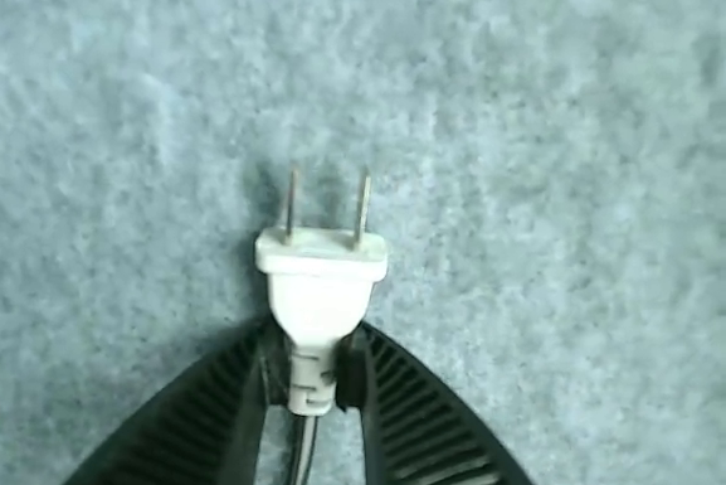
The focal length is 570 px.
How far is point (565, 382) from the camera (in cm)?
12.2
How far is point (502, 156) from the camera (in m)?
0.105
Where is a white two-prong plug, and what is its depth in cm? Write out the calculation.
Location: (325, 271)
Edges: (270, 301), (384, 275)
Size in pixels = √((384 - 270)² + (301 - 275)²) = 117 px
Physical size ≈ 2.1 cm
Depth = focal length × physical size / size in pixels = 570 × 2.1 / 117 = 10.2 cm
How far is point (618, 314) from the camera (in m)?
0.118
